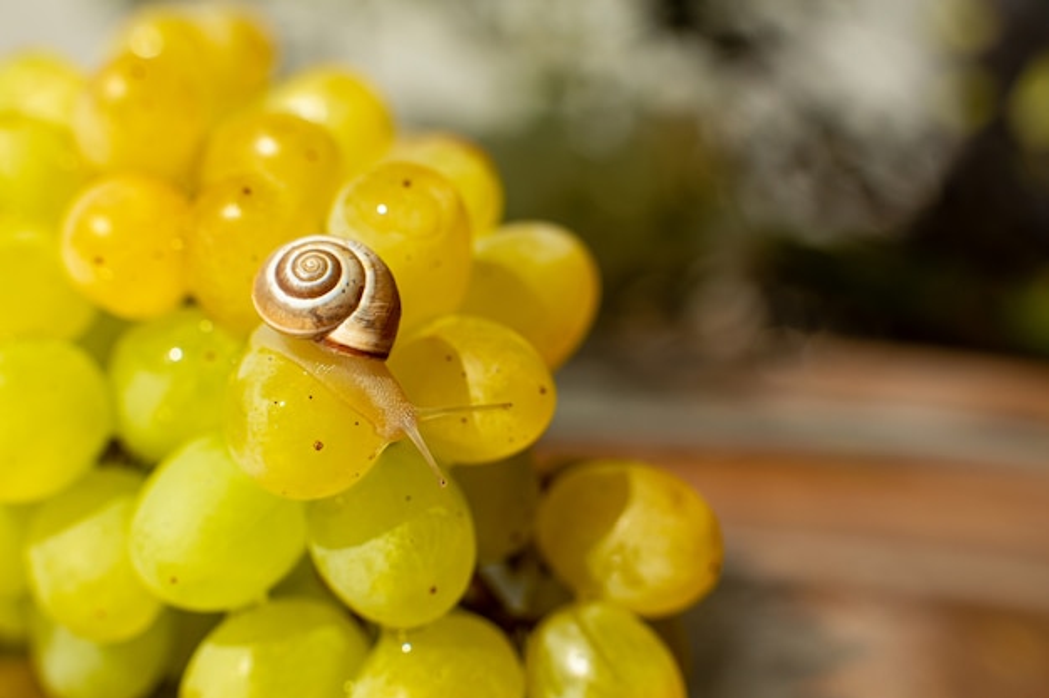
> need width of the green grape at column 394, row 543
18mm.
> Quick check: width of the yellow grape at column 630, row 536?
17mm.
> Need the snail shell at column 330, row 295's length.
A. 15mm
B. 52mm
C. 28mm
A. 15mm
